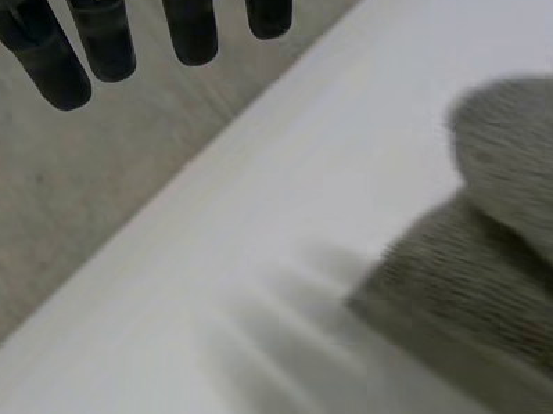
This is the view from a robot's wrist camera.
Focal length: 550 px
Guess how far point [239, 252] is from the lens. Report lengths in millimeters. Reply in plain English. From the viewpoint of this photo, point [239, 252] is 380 millimeters away.
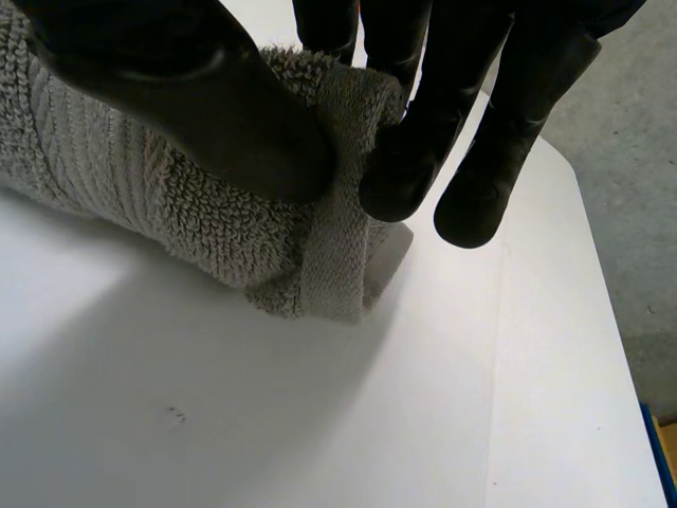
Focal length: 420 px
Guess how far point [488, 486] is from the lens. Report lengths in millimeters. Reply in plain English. From the viewpoint of this photo, point [488, 486] is 184 millimeters away.
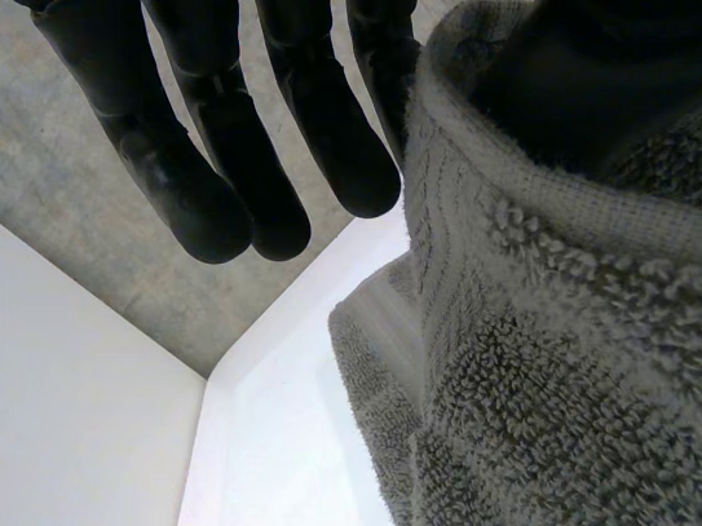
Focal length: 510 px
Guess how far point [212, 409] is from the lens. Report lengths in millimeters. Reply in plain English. From the viewpoint of this photo, point [212, 409] is 567 millimeters away.
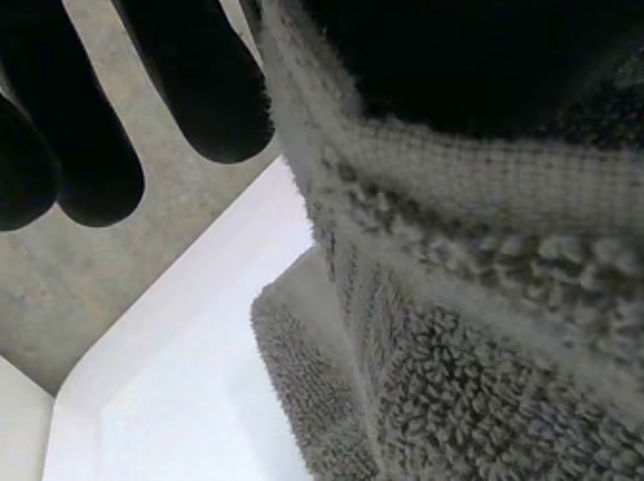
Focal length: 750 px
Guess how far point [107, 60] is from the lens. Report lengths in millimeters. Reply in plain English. From the viewpoint of this photo, point [107, 60] is 622 millimeters away.
